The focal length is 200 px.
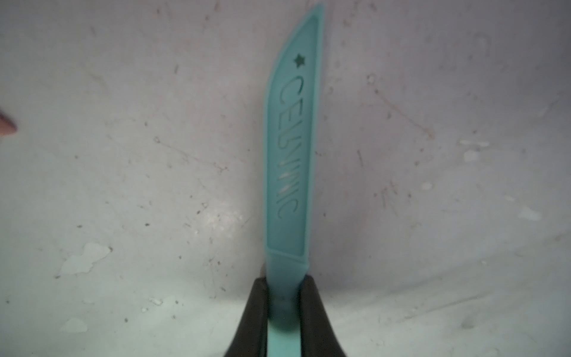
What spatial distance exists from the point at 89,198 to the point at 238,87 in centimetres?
8.3

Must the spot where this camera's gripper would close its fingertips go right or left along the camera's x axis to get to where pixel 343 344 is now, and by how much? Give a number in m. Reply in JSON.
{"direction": "right", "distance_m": 0.031}

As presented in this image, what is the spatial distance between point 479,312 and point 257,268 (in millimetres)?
105

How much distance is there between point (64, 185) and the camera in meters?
0.089

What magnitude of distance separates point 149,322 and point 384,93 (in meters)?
0.153

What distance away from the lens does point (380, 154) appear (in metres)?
0.077

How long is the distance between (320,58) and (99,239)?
12.4cm

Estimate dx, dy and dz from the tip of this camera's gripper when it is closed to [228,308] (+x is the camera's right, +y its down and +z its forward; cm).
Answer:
(-2.8, 1.3, 0.7)

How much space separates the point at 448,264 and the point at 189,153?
11.9 centimetres

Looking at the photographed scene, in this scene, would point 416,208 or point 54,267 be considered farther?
point 54,267

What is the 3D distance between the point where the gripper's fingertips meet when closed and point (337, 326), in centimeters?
3.5

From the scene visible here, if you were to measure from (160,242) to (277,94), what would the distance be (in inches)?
3.24

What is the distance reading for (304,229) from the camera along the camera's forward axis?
8.3cm

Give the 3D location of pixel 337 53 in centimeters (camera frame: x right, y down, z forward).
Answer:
(1.9, -3.8, 6.8)

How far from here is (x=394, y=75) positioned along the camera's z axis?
2.72 inches

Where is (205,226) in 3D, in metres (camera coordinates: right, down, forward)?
(-0.034, 0.022, 0.090)

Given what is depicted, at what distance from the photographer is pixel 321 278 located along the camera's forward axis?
3.69 inches

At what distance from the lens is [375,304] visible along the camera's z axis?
0.096 m

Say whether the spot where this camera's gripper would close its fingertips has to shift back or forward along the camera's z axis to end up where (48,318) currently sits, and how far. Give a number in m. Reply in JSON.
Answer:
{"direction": "forward", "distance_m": 0.018}

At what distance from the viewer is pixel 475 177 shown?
0.251ft

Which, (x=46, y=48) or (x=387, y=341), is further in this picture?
(x=387, y=341)

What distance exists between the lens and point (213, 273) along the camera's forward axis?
97 millimetres

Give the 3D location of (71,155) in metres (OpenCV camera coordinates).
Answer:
(-0.090, -0.008, 0.085)

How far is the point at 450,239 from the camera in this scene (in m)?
0.084

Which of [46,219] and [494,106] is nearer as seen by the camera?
[494,106]
